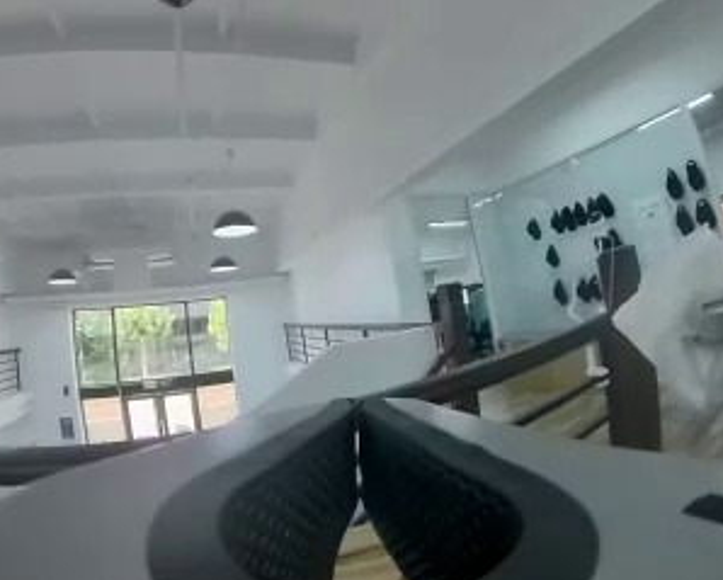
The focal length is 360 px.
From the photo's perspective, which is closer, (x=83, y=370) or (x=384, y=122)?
(x=384, y=122)

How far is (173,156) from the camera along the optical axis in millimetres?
4265

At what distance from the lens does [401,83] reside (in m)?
2.618

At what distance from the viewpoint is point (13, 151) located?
3.084 m

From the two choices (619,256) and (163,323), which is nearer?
(619,256)

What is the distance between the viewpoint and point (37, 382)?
5.645 meters

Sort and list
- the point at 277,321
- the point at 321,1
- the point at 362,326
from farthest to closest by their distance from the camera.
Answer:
1. the point at 277,321
2. the point at 362,326
3. the point at 321,1

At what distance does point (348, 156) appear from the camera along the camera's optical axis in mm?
3644

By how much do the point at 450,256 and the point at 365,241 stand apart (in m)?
1.161

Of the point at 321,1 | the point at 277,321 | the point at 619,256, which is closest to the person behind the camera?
the point at 619,256

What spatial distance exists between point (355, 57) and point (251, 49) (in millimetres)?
1031

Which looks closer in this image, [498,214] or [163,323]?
[498,214]

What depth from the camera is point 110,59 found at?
243.6cm

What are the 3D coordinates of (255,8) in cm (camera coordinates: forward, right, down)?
(234.0, -85.7, -224.4)

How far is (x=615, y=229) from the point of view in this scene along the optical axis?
302.1cm

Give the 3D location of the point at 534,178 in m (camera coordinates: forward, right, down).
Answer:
(3.673, 1.915, -1.173)

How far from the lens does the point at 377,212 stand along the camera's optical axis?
3700mm

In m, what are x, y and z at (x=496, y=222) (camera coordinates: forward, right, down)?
(4.249, 1.639, -0.792)

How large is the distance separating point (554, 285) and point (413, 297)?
5.152 ft

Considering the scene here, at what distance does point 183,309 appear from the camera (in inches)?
253.04

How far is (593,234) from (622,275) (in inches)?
86.39

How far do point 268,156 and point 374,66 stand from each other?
2425 millimetres

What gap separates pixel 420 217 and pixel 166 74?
10.371 ft
